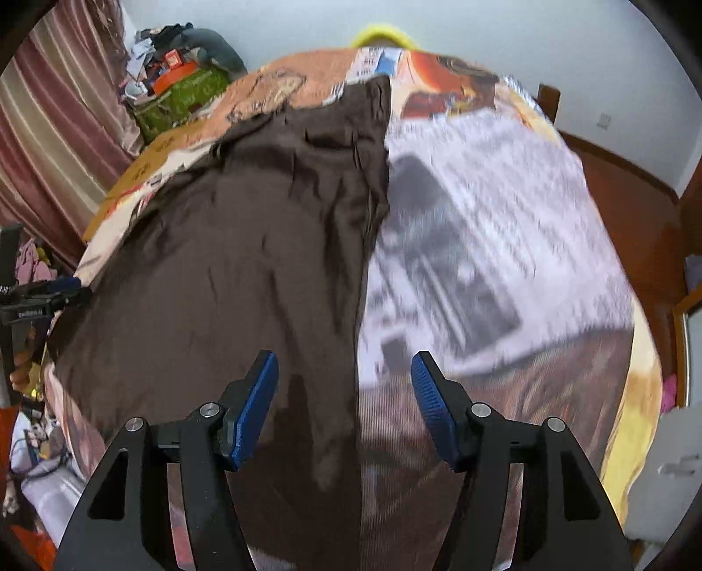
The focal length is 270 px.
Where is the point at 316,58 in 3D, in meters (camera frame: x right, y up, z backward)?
(-0.074, 0.632, -0.533)

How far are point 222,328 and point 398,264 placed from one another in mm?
121

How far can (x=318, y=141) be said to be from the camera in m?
0.24

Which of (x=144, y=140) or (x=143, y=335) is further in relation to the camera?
(x=144, y=140)

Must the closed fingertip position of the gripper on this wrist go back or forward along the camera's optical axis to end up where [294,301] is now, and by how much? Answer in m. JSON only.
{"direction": "forward", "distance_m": 0.031}

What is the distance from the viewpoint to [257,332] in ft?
0.49

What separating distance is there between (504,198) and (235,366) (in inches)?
8.31

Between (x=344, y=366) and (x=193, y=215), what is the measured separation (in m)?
0.21

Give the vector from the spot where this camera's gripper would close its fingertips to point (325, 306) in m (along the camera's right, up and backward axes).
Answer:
(-0.011, 0.027, -0.027)

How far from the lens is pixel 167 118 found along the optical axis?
112.0 centimetres

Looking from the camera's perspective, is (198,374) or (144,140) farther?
(144,140)

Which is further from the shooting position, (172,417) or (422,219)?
(422,219)

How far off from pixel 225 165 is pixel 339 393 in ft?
0.91

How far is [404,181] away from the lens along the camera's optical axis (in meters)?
0.20

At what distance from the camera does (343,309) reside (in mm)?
155

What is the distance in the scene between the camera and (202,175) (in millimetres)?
271

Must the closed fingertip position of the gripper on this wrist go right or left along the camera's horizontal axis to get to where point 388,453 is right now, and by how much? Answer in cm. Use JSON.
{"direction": "right", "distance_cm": 2.2}

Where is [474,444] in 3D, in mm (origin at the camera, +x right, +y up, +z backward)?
(37, -44, -61)

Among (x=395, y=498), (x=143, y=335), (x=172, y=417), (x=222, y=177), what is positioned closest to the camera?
(x=395, y=498)

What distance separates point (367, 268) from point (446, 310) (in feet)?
0.19

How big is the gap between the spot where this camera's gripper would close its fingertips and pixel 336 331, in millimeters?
25

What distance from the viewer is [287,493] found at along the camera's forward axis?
10.6 centimetres

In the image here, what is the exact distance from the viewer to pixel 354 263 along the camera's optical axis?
0.548 ft

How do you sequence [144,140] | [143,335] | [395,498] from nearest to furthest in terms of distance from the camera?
[395,498] → [143,335] → [144,140]

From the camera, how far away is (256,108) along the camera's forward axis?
1.715ft

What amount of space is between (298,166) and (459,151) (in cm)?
15.3

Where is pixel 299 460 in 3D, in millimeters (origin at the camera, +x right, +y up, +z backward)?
(-23, -86, -116)
